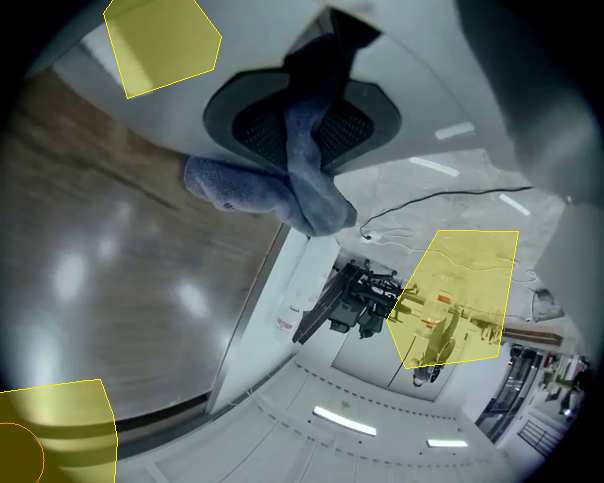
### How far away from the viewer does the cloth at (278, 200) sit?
10.0 cm

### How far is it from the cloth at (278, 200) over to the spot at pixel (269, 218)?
2.7 cm

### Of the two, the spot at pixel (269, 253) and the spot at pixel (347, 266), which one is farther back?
the spot at pixel (347, 266)

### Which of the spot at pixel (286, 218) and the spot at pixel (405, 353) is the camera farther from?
the spot at pixel (405, 353)

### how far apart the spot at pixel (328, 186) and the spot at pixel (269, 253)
8.3 cm

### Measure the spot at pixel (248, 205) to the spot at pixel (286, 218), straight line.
3.0 cm

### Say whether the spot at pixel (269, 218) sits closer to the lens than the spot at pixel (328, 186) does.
no

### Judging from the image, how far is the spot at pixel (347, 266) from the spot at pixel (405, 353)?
280.3 cm

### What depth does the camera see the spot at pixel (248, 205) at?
9.5 cm

